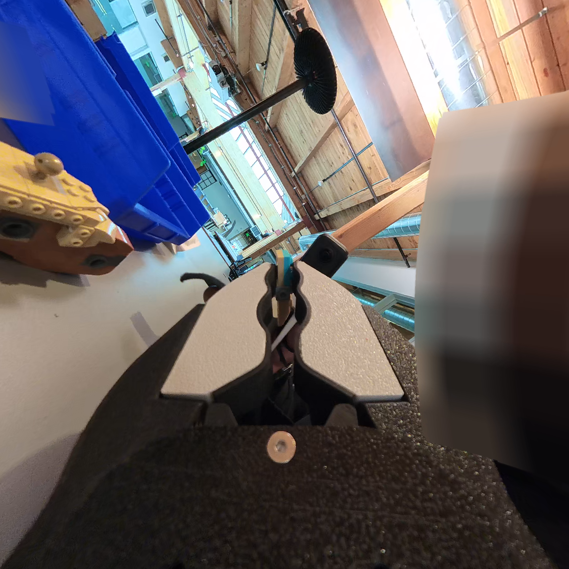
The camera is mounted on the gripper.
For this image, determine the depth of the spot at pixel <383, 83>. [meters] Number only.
1.931
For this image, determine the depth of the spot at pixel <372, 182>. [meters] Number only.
3.941
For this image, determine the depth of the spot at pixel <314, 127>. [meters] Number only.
4.474
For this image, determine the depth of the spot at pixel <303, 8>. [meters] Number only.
3.006
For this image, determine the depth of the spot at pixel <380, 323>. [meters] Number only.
0.086
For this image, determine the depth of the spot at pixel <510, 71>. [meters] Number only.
1.838
